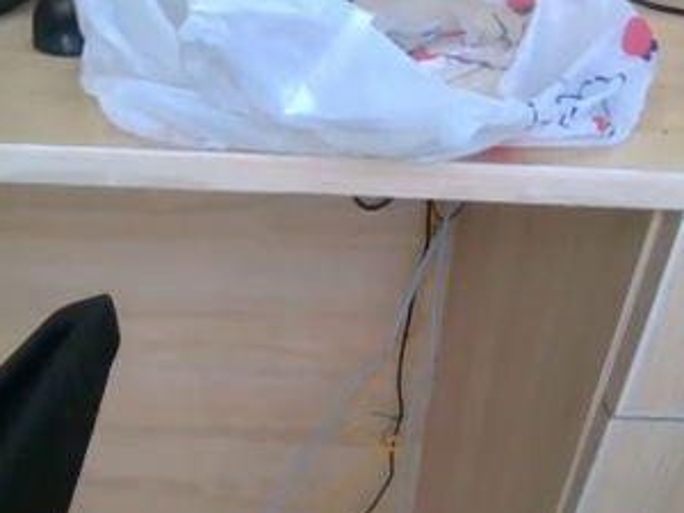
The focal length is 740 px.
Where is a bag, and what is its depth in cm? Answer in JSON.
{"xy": [245, 62], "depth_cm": 23.8}
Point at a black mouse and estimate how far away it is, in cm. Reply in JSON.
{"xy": [55, 17], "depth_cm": 42.5}
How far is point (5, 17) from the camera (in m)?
0.483
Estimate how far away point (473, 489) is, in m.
0.713
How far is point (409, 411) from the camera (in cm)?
99.0
